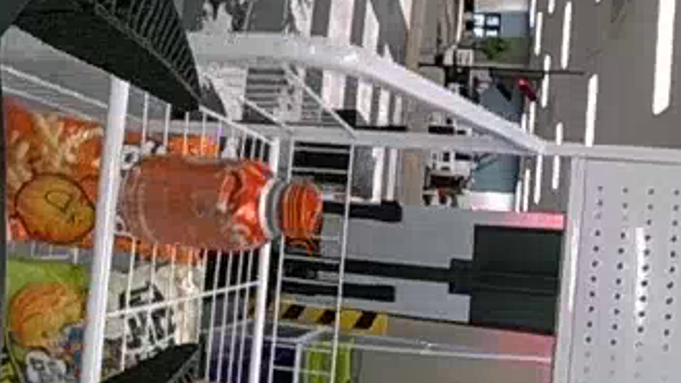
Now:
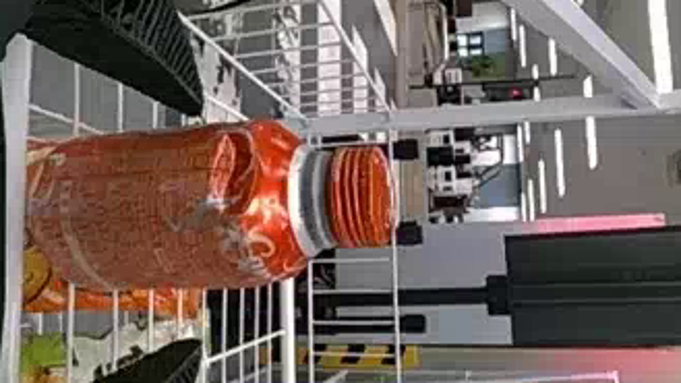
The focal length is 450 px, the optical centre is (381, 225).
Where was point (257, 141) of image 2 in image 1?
[246, 176]
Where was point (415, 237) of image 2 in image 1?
[395, 216]
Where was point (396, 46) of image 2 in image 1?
[410, 20]
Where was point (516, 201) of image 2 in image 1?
[512, 188]
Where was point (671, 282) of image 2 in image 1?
hidden
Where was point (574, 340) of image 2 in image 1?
[521, 323]
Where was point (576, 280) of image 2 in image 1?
[530, 271]
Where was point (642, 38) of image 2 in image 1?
[650, 44]
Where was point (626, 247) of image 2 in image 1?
hidden
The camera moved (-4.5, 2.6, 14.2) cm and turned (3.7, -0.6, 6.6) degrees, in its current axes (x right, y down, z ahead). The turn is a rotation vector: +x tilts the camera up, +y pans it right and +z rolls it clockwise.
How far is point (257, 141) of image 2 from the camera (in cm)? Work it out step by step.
Match in image 1: (246, 176)
Lens distortion: small
With the camera's turn undone = (246, 176) rotated by (-3.7, 0.6, -6.6) degrees = (249, 221)
Shift in y = 221 - 141 = 80 px
Pixels from centre = 221 - 225 = -4 px
Depth = (focal length * move down - pixels from centre * move ahead) / shift = (450 * 2.6 - (-4) * 14.2) / 80 = (1170 - (-56.8)) / 80 = 1226.8 / 80 = 15.3 cm
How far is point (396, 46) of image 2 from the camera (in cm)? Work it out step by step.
Match in image 1: (410, 20)
Lens distortion: small
With the camera's turn undone = (410, 20) rotated by (-3.7, 0.6, -6.6) degrees = (392, 52)
Shift in y = 52 - 46 = 6 px, too small to triangulate
Estimated depth: about 638.7 cm
